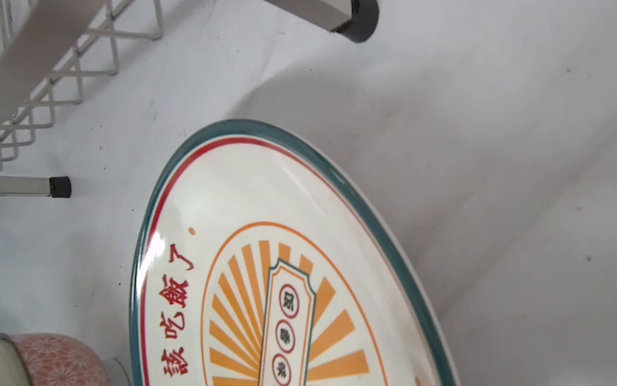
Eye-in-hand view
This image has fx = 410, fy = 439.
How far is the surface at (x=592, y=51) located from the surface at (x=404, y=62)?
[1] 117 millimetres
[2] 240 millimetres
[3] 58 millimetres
3

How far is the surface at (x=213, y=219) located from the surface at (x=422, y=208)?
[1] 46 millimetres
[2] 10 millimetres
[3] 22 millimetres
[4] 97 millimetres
4

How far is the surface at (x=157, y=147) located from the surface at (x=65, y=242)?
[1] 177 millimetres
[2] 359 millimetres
1

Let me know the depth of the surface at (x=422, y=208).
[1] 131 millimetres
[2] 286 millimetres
1

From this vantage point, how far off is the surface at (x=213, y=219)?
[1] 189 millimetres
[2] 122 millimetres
1

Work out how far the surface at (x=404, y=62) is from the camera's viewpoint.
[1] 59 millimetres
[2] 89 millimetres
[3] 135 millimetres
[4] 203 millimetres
3

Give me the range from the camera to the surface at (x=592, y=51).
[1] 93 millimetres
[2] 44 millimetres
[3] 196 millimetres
1

